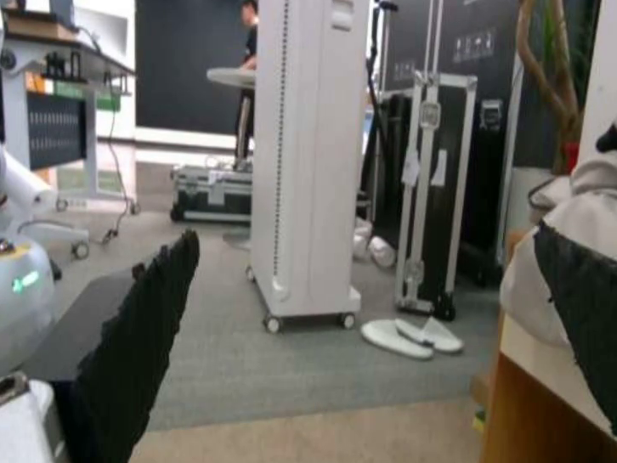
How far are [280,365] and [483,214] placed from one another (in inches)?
48.92

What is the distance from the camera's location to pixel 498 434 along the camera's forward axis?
0.76 m

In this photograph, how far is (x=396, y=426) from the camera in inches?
41.18

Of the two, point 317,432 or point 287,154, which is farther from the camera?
point 287,154

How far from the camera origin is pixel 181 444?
0.95 metres

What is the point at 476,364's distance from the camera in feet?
4.48

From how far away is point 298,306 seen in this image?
1.48 m

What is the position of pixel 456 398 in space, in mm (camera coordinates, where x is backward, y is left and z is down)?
(-1182, -438, 369)

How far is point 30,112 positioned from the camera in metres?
2.15

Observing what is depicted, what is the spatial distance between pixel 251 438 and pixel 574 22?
180.9 centimetres

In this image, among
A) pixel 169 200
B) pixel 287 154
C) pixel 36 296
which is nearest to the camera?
pixel 36 296

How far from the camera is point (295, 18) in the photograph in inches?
53.17

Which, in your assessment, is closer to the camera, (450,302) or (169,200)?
(450,302)

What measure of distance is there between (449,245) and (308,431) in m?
0.93

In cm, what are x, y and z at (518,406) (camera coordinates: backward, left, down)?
(-75.5, -40.1, 25.1)

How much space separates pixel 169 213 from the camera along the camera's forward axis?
9.713ft

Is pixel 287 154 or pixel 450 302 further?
pixel 450 302

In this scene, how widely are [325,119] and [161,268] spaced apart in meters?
1.35

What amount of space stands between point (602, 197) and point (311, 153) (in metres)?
0.98

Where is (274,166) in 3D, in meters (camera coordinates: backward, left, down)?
(-1.475, 0.118, -0.172)

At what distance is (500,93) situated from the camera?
6.260 ft

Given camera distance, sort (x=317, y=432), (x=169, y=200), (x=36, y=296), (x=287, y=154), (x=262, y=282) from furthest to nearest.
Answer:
(x=169, y=200) → (x=262, y=282) → (x=287, y=154) → (x=36, y=296) → (x=317, y=432)

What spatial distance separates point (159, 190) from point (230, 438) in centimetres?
302.7
